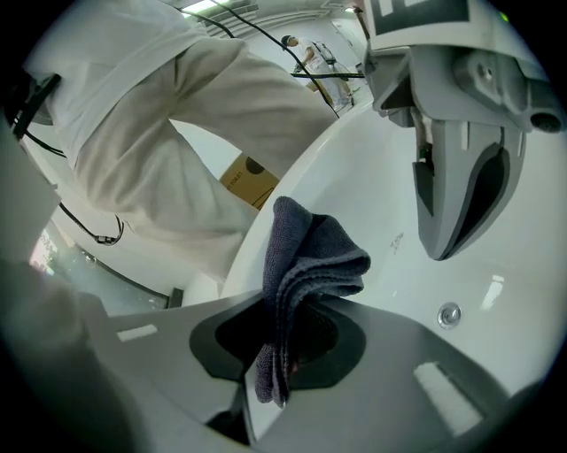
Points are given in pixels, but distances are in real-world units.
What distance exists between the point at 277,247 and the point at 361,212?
13.5 centimetres

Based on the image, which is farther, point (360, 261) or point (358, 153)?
point (358, 153)

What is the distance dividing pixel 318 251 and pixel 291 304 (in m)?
0.043

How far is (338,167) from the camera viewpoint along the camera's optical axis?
143 mm

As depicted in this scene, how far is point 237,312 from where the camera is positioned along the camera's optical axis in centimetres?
6.6

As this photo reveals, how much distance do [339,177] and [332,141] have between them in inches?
1.69

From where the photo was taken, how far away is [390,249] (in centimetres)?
18.4

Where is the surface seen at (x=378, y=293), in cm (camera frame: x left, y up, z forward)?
(-16.9, -11.9, 19.3)

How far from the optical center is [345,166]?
0.145 metres

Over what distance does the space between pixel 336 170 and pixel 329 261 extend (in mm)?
110

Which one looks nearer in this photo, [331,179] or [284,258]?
[284,258]

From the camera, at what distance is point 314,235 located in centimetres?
10.7

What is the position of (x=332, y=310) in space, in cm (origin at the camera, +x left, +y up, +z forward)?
(-2.7, -4.6, 6.3)

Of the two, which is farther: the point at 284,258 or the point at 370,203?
the point at 370,203

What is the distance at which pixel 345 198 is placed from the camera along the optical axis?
15.8 cm

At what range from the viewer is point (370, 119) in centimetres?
12.3

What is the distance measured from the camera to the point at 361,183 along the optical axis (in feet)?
0.518
